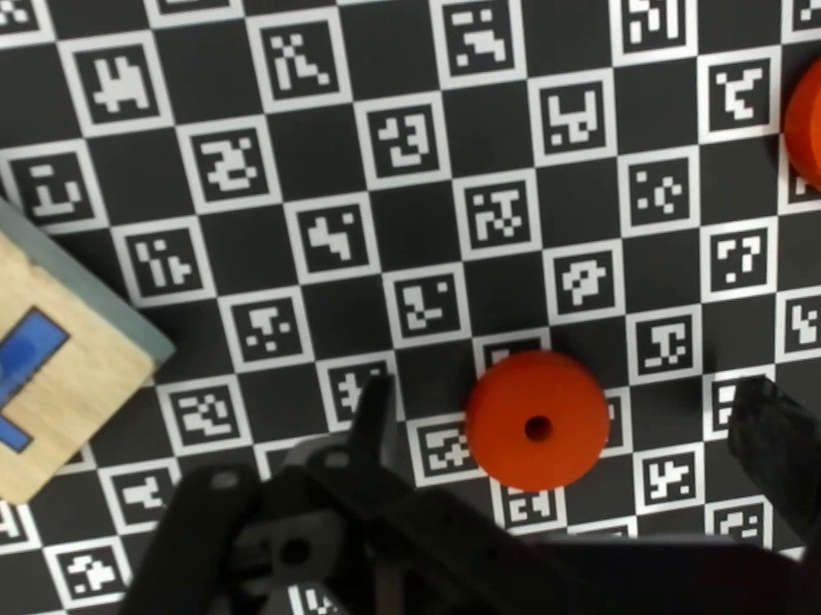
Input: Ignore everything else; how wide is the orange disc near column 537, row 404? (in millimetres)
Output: Just about 36 mm.
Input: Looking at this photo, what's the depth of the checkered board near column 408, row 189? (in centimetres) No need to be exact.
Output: 15 cm.
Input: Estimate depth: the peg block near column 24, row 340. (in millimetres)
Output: Looks like 136 mm.
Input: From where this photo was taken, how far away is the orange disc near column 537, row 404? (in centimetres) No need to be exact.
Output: Roughly 16 cm.
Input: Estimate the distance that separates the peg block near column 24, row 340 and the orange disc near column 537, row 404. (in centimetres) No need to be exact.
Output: Roughly 12 cm in a straight line.
